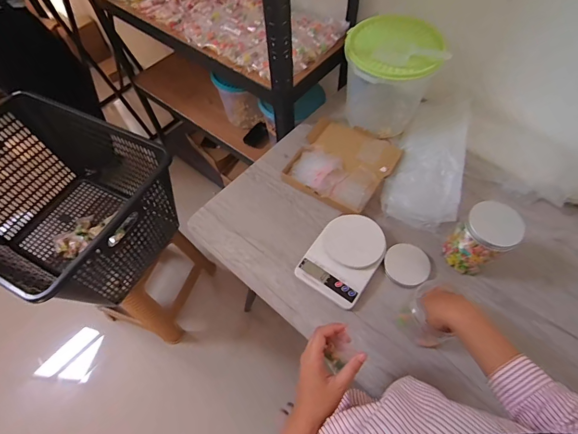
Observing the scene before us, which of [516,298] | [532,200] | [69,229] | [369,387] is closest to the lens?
[369,387]

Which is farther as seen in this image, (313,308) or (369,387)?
(313,308)

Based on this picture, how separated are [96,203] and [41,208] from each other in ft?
0.617

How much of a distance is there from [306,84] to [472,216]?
527 mm

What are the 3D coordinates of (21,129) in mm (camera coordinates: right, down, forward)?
(-815, -268, 1002)

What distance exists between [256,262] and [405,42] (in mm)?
544

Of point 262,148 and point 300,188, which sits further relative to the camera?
point 262,148

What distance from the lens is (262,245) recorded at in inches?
27.43

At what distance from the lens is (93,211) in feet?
3.589

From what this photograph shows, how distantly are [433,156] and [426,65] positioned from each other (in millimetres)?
196

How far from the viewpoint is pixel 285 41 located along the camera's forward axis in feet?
2.280

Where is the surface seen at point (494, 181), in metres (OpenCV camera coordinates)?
(0.454, -0.079, 0.725)

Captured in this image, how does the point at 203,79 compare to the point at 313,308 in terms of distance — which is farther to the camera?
the point at 203,79

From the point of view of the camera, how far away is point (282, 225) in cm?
71.8

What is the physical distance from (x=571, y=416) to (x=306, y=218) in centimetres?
49.9

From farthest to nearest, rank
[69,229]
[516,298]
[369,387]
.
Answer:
[69,229] > [516,298] > [369,387]

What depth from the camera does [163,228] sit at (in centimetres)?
94.4

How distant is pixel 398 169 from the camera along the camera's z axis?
749 mm

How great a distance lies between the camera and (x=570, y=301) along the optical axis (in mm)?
612

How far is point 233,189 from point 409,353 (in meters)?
0.499

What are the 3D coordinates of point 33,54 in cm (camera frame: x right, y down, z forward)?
(-95.0, -60.5, 122.3)

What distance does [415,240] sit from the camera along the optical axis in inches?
26.95

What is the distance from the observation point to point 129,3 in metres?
1.050
